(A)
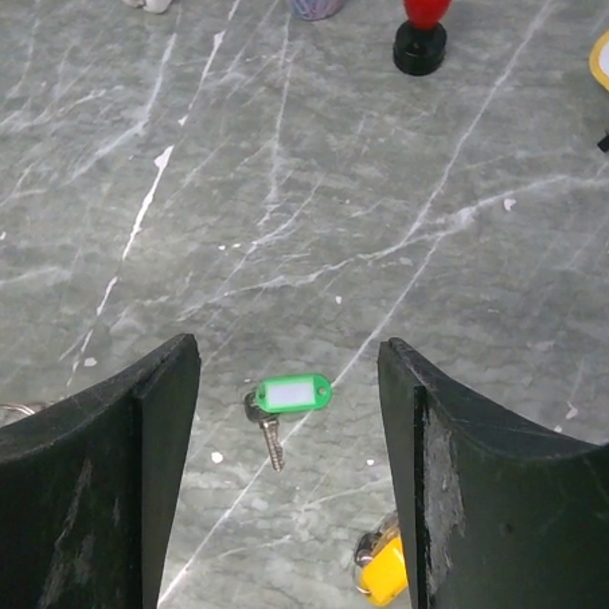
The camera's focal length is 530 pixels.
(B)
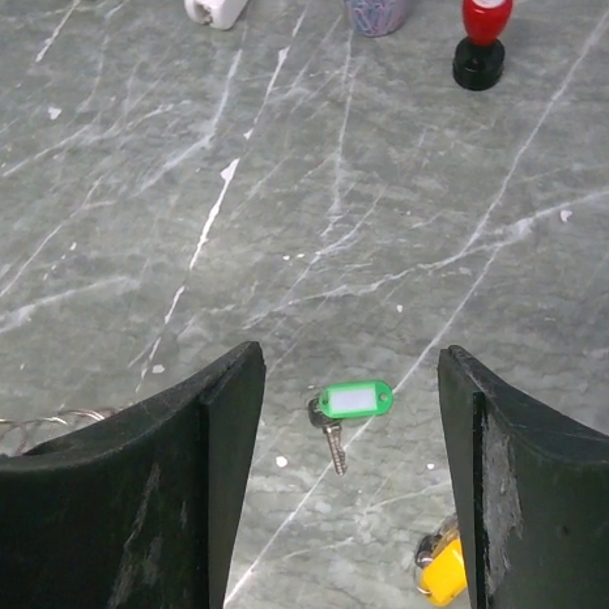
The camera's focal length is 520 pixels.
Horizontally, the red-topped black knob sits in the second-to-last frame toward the right.
